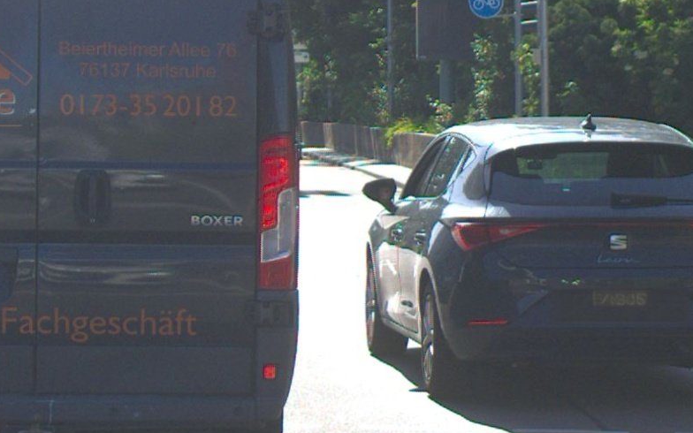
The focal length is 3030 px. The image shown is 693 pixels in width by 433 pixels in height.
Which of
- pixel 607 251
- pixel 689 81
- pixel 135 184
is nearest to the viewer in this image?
pixel 135 184

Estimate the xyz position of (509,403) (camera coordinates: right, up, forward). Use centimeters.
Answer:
(84, -95, 1567)

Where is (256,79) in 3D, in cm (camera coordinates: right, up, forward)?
(-33, 51, 1136)

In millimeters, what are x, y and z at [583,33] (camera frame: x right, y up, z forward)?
(3823, 2946, 49121)

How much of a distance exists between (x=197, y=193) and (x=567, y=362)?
3.87 m

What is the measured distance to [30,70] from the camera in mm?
11233

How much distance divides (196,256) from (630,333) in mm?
3903

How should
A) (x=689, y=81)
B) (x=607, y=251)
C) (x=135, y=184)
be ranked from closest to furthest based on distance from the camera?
(x=135, y=184) → (x=607, y=251) → (x=689, y=81)

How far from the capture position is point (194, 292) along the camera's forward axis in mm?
11362

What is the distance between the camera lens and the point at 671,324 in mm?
14821

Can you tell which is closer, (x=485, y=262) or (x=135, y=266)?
(x=135, y=266)

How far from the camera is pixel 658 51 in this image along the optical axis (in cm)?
4763

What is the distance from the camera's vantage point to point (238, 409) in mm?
11398

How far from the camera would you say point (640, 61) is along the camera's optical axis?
47.9 meters

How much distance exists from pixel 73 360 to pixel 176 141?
0.89 metres

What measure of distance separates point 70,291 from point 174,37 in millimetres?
1021

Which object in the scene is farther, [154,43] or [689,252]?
[689,252]

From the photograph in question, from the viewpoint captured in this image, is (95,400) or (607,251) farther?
(607,251)

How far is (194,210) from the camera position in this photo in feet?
37.1

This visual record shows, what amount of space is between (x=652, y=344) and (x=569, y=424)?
56 centimetres

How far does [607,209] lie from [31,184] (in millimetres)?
4407

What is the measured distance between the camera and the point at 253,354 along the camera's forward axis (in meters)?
11.3

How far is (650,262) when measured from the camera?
1474cm
